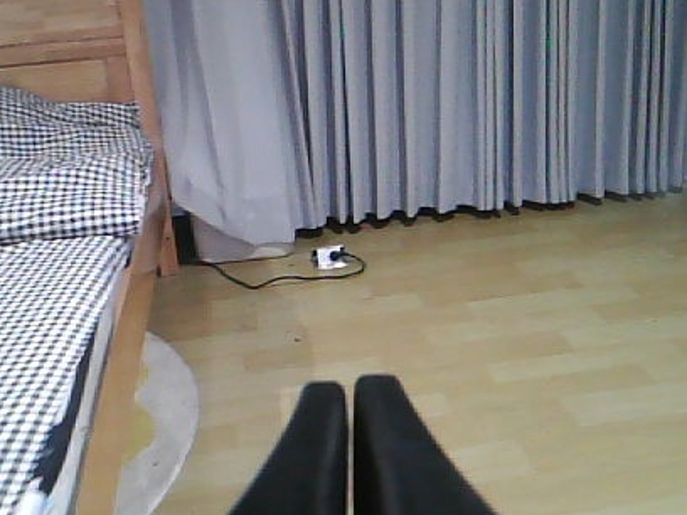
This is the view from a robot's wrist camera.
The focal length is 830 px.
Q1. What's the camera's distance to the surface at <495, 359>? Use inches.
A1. About 84.0 in.

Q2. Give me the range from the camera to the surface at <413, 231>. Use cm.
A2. About 307.8 cm.

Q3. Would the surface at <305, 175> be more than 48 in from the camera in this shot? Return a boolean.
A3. True

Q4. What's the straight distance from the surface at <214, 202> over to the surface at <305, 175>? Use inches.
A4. About 15.1 in.

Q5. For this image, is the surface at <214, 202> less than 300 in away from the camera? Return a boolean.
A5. True

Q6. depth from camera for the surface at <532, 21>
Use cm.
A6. About 294.3 cm.

